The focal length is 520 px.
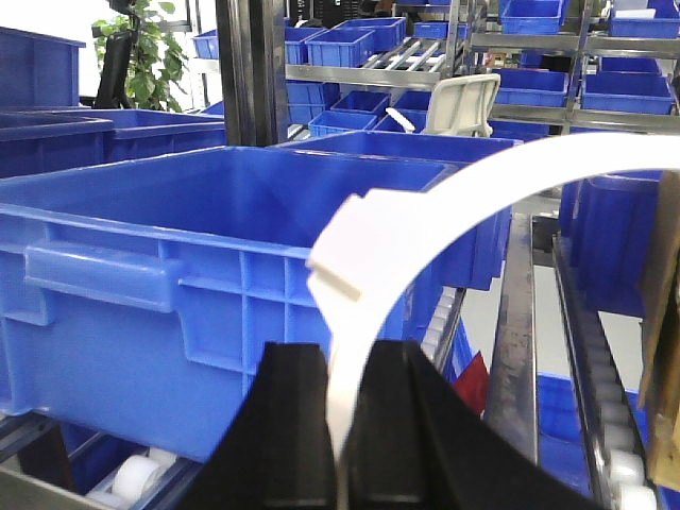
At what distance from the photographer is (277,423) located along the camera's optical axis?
8.4 centimetres

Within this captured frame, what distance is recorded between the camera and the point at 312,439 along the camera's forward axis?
0.266ft

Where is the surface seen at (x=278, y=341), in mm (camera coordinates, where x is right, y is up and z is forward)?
(-35, -59, 304)

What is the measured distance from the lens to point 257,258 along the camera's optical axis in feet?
0.947

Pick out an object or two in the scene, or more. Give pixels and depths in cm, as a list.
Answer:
- pipe (478, 191): 9.5 cm
- white fitting (346, 249): 10.3 cm

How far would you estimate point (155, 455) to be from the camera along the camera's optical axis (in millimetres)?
376

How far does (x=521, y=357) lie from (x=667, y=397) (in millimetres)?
148

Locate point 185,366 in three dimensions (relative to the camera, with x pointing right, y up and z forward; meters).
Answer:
(-0.098, -0.080, 0.331)

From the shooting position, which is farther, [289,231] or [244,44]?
[244,44]

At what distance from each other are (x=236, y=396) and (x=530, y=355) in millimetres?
296

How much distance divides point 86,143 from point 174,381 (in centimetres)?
54.6

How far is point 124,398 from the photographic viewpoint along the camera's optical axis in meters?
0.354

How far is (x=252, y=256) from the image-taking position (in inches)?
11.40

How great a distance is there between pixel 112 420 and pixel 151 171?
0.940 ft

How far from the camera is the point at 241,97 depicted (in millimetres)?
921

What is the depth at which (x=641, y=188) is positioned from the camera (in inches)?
23.40

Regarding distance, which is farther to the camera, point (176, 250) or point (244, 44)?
point (244, 44)

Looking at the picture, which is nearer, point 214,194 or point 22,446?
point 22,446
